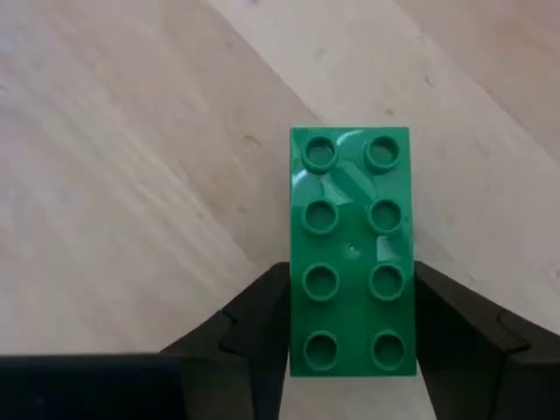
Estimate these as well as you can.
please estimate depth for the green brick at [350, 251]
3.6 inches
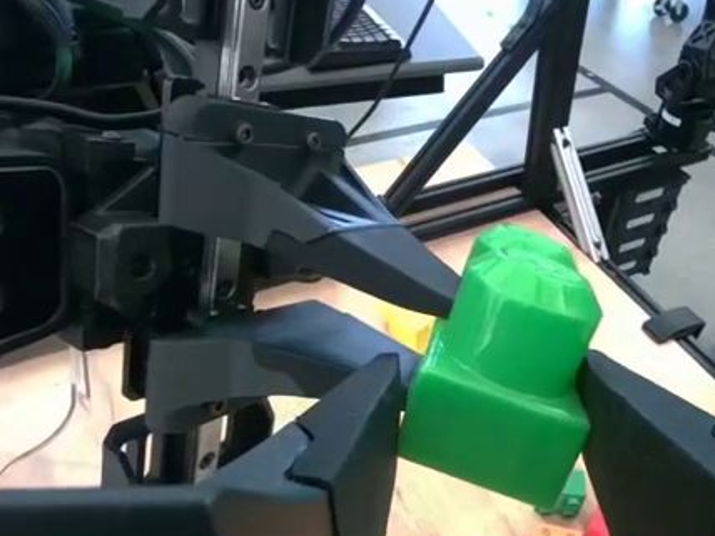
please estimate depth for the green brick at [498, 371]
3.6 inches
